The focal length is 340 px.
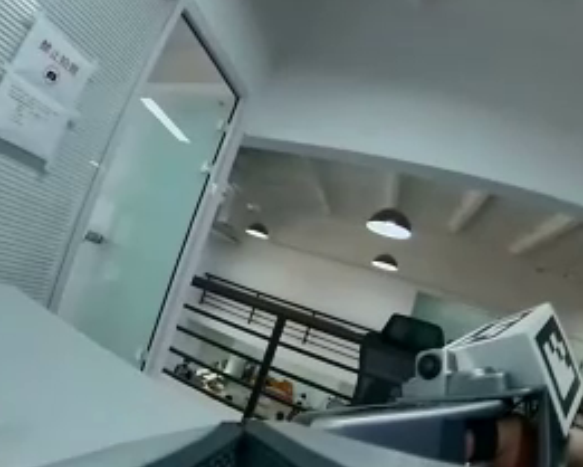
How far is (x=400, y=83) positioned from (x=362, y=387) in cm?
209.5

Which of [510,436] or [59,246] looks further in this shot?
[59,246]

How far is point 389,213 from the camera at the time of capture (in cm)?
378.7

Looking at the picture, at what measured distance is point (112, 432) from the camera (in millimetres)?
473

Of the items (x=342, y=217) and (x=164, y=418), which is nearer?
(x=164, y=418)

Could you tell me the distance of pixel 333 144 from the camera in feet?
7.733

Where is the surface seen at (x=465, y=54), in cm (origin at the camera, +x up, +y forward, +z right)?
(137.4, 235.2, 135.4)

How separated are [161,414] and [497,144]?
7.901 ft

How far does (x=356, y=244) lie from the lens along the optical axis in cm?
578.3

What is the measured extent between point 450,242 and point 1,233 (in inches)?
244.42

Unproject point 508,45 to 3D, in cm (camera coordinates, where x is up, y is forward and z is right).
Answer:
(148.0, 230.7, 172.3)

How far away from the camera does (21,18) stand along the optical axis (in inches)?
34.20

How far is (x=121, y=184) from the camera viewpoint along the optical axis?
5.377 feet

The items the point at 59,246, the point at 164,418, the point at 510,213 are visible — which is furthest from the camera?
the point at 510,213

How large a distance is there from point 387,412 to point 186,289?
7.473 ft

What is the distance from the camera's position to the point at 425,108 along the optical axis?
2283 millimetres

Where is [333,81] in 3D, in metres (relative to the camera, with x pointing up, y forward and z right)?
(1.173, 2.519, 0.341)

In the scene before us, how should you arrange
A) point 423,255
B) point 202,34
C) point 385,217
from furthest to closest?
point 423,255
point 385,217
point 202,34

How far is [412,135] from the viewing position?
7.357ft

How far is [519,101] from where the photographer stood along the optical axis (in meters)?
2.150

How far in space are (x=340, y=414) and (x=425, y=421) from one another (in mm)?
38

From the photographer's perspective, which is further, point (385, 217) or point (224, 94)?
point (385, 217)

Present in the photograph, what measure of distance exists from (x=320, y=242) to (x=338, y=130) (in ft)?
11.902
